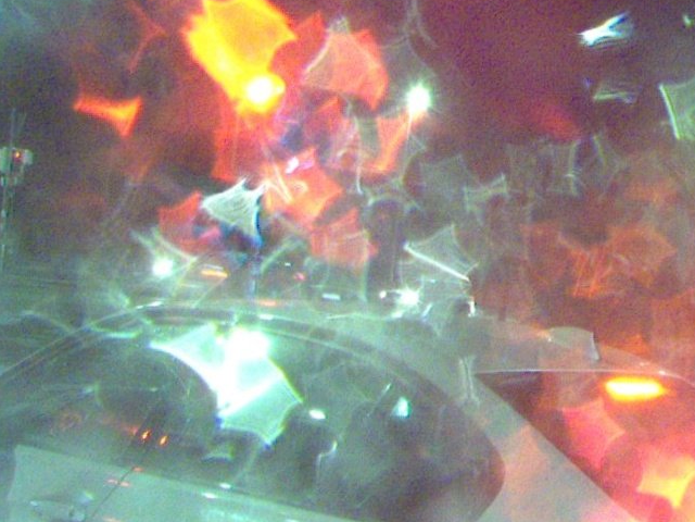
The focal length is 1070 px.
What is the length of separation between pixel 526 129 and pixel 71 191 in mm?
29828

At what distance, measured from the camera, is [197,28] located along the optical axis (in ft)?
222

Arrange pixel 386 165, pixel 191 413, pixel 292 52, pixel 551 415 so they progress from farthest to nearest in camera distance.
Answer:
pixel 386 165 → pixel 292 52 → pixel 191 413 → pixel 551 415

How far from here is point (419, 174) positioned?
251 feet

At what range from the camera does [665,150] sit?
3596cm

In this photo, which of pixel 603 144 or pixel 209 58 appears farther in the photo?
pixel 209 58

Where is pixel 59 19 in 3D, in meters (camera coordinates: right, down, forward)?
(-14.22, -11.97, 61.61)

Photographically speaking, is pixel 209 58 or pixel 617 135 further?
pixel 209 58

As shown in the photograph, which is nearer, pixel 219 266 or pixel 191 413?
pixel 191 413

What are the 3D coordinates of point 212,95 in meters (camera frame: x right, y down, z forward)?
(-6.96, -8.68, 63.11)

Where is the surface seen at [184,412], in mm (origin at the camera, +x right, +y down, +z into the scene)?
(-561, 530, 4106)

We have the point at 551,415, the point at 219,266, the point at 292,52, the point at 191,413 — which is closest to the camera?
the point at 551,415

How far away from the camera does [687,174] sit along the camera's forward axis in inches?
1340

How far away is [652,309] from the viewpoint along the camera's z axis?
16.6 metres

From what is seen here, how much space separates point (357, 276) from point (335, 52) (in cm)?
1273

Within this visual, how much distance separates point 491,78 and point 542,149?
110 inches

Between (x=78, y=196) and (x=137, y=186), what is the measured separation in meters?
2.67

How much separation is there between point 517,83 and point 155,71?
18.9 m

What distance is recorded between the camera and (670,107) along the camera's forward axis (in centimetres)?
3657

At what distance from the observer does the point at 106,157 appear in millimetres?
45034

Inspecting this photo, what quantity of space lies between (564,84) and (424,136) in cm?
4967

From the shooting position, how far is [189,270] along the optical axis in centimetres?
2690

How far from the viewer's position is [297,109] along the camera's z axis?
43.5 feet
